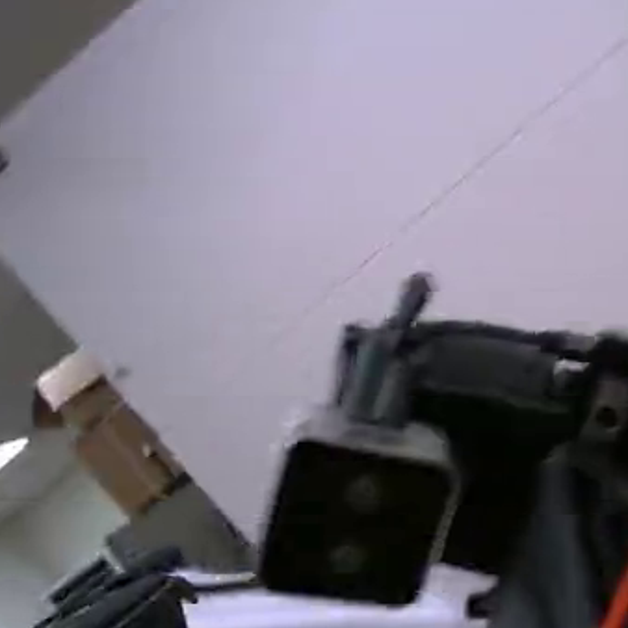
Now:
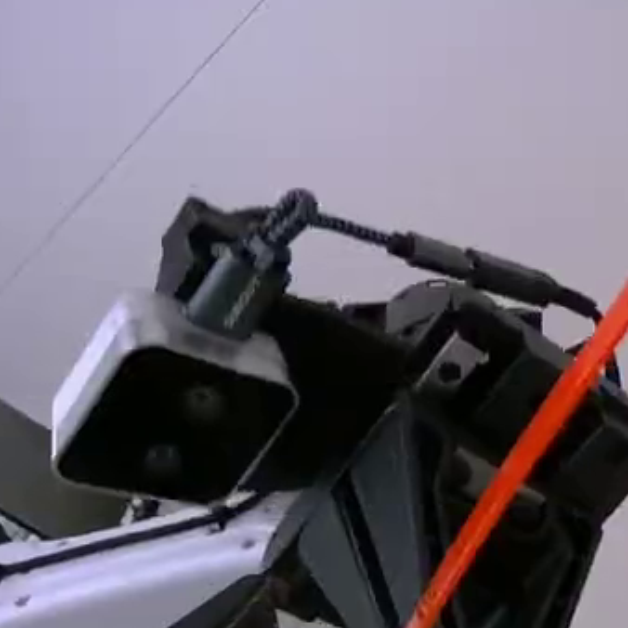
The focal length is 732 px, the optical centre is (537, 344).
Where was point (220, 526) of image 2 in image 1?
hidden
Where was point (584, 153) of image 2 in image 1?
out of view
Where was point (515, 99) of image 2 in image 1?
out of view
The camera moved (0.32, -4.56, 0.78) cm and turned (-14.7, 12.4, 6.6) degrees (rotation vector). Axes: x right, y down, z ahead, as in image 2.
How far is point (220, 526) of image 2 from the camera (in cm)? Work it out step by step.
Same point in image 1: hidden, so can't triangulate
Depth ≈ 30.1 cm
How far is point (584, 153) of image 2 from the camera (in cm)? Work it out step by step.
Same point in image 1: out of view, so can't triangulate
Depth ≈ 81.5 cm
